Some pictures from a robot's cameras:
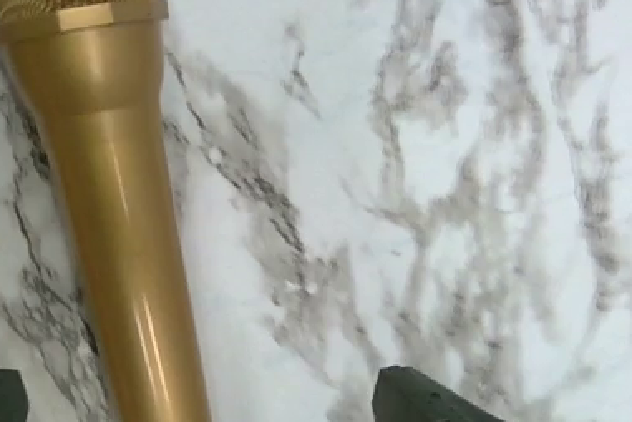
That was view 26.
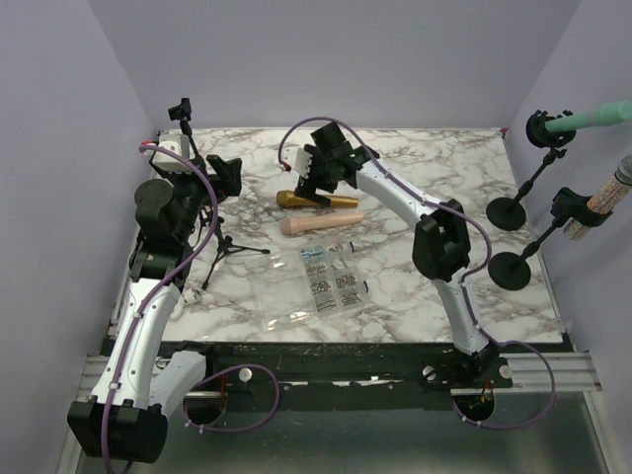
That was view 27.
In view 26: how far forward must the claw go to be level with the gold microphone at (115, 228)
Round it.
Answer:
Close to 0.06 meters.
